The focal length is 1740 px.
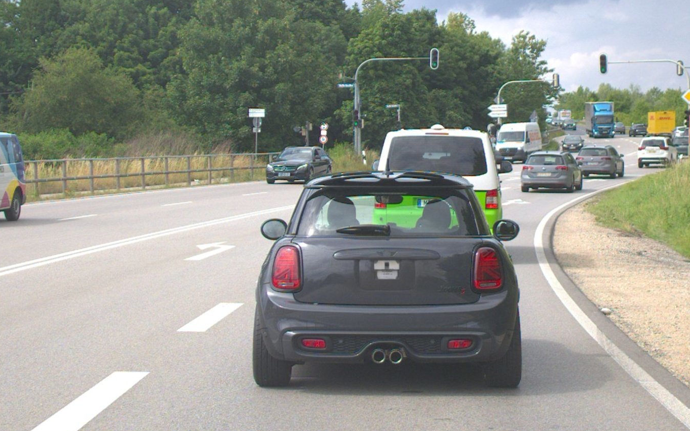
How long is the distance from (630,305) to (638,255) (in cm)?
944

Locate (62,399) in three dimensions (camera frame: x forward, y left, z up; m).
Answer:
(10.91, 1.76, -1.14)

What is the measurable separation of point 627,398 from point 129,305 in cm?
800

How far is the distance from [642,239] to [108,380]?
74.3 ft

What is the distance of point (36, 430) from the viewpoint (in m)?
9.67

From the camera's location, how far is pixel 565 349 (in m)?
13.9

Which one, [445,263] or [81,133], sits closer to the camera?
[445,263]

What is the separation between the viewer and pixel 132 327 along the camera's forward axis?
15693mm

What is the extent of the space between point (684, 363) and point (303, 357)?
4425 mm

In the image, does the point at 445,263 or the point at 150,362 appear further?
the point at 150,362

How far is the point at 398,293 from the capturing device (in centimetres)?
1058

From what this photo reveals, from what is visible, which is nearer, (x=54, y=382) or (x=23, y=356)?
(x=54, y=382)

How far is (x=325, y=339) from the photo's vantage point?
10.5 meters

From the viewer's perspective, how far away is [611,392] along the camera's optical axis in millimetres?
11343

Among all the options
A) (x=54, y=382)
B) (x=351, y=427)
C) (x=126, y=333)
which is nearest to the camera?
(x=351, y=427)

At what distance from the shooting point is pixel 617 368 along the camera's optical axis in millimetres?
12712

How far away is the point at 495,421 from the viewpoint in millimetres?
10302

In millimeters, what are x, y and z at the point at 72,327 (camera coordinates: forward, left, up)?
(15481, 2420, -990)

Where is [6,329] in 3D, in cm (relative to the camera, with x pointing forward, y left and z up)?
(1526, 295, -99)

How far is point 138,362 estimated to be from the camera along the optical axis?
13.0m

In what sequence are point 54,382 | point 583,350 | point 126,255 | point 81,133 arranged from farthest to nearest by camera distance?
point 81,133 > point 126,255 > point 583,350 > point 54,382

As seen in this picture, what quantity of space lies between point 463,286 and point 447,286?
31 cm

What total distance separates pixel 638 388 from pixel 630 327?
454 centimetres
